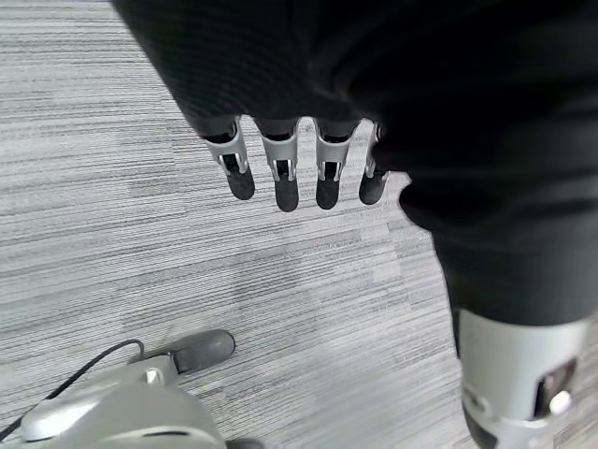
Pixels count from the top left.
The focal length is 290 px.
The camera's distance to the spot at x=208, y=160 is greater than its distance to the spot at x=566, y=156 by fifty-one centimetres.
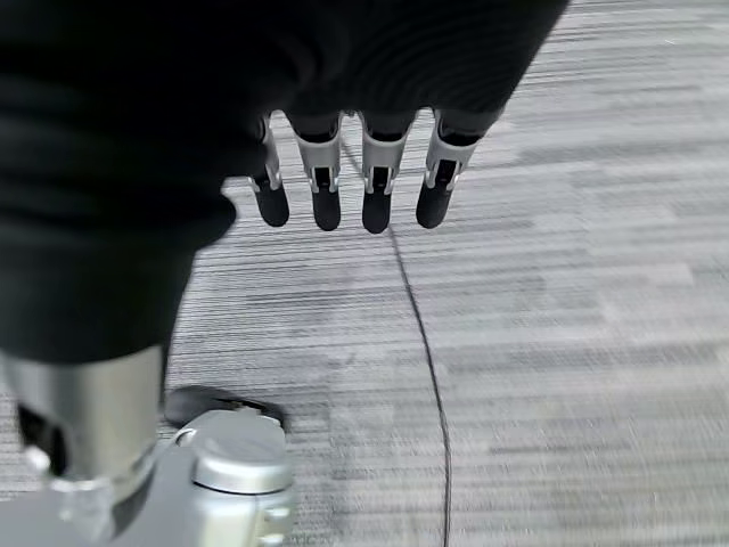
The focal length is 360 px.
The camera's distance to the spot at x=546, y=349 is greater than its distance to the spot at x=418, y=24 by forty-four centimetres.
